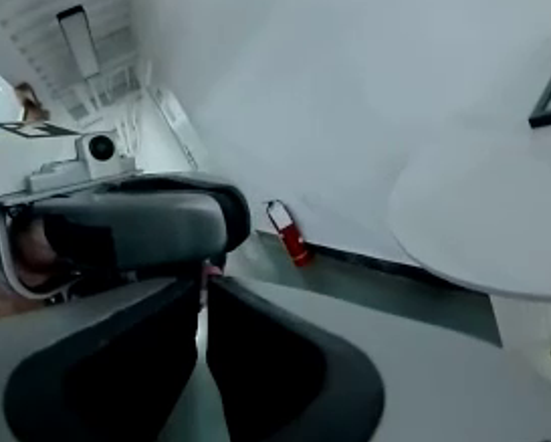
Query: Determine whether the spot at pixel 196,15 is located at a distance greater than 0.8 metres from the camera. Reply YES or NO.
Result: YES
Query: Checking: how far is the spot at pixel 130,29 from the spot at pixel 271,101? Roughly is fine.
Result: 2.3 metres
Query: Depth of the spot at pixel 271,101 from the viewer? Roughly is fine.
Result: 1.6 metres
